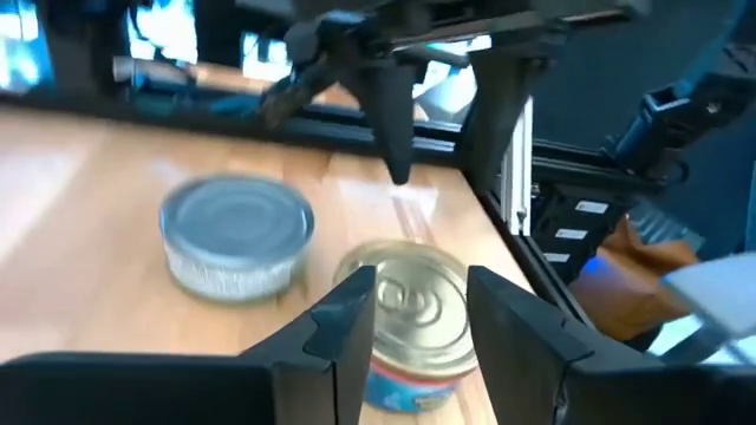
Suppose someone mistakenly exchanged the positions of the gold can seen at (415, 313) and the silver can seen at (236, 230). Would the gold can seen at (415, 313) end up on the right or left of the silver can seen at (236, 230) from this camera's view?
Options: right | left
left
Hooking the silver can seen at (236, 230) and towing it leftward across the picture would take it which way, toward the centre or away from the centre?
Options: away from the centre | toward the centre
away from the centre
